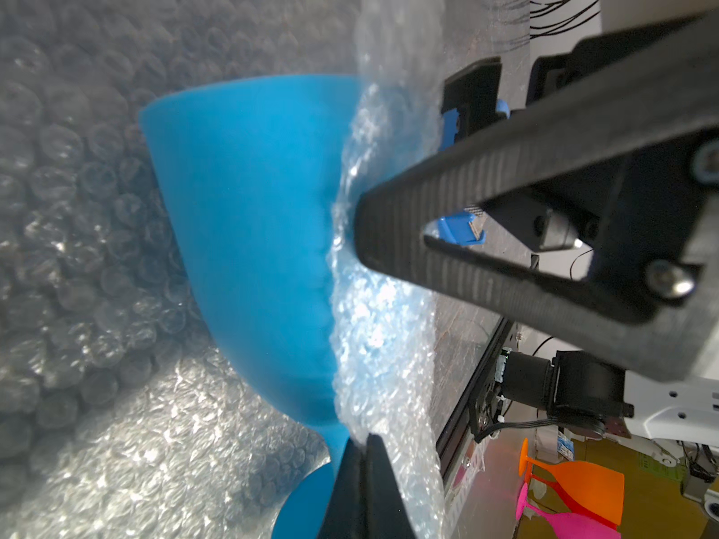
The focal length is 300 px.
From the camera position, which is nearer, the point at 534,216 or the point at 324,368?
the point at 324,368

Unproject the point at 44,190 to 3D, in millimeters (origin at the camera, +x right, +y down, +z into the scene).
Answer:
(-87, -21, 85)

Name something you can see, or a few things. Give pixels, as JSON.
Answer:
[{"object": "blue goblet", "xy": [251, 223]}]

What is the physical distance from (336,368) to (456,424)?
1.068 ft

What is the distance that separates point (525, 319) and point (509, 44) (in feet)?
1.514

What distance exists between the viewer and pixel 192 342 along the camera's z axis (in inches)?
4.64

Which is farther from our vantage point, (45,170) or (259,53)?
(259,53)

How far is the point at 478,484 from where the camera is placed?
0.410 metres

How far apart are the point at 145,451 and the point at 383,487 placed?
0.303 ft

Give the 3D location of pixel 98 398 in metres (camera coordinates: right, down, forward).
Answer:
(-0.084, 0.039, 0.097)

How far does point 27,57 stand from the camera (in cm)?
8.1

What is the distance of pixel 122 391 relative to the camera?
0.102 metres

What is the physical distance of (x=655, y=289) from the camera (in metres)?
0.060

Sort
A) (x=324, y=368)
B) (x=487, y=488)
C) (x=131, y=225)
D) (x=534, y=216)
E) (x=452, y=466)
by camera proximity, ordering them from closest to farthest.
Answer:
(x=324, y=368) → (x=131, y=225) → (x=534, y=216) → (x=452, y=466) → (x=487, y=488)

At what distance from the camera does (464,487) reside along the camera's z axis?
14.41 inches

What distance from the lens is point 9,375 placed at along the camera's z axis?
3.24 inches

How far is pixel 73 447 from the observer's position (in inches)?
3.68

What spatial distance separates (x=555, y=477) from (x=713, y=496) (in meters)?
0.301
